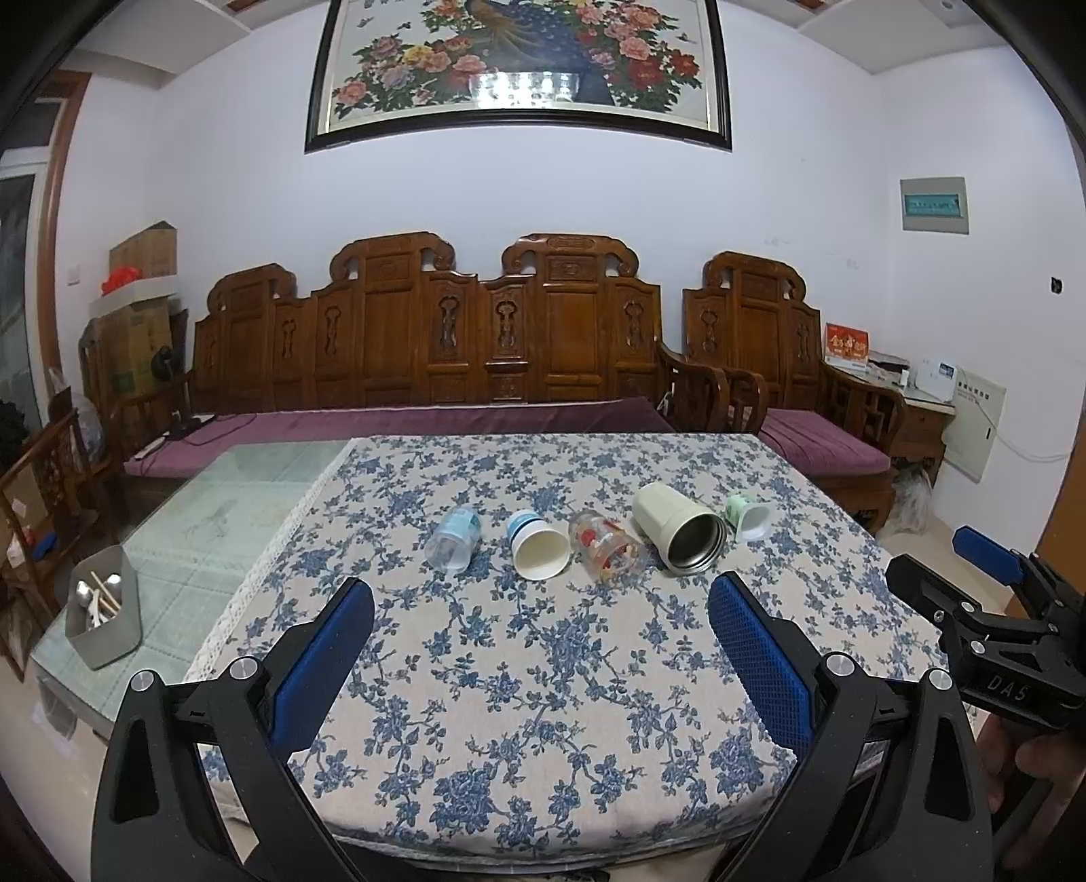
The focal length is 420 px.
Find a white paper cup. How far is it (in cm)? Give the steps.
Position in the image: (538, 555)
Edge pixels: (510, 551), (569, 537)
Span in pixels = sqrt((569 - 510)**2 + (551 - 537)**2) = 61 px
Actual span ~ 7.3 cm
Distance = focal length * actual span / span in pixels = 420 * 7.3 / 61 = 50.3 cm
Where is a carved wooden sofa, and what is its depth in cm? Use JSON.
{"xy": [435, 353], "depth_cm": 151.8}
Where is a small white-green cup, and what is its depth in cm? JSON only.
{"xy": [749, 518], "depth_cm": 56.5}
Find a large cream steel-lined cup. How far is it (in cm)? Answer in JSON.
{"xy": [679, 528], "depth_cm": 47.4}
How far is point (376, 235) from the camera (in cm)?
140.5
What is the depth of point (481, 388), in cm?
154.6
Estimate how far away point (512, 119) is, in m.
1.241
